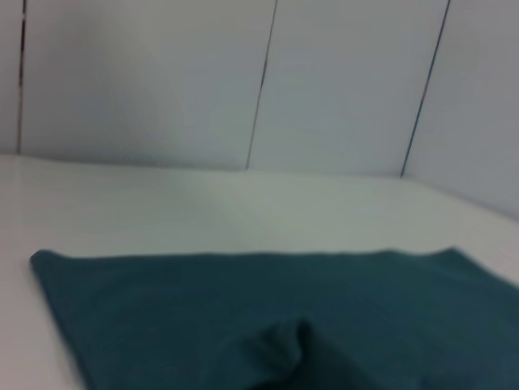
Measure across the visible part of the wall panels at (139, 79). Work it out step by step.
Actual size ≈ 38.2 cm
Endpoints: (24, 76), (258, 84)
Size in pixels = sqrt((258 - 24)^2 + (84 - 76)^2) = 234 px
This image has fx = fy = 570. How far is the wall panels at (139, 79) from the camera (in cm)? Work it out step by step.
Distance = focal length * actual size / size in pixels = 570 * 38.2 / 234 = 93.1 cm
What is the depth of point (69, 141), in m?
0.886
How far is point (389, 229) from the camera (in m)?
0.814
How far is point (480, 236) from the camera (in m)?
0.859
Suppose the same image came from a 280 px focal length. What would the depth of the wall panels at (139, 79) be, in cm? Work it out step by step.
Distance = focal length * actual size / size in pixels = 280 * 38.2 / 234 = 45.7 cm
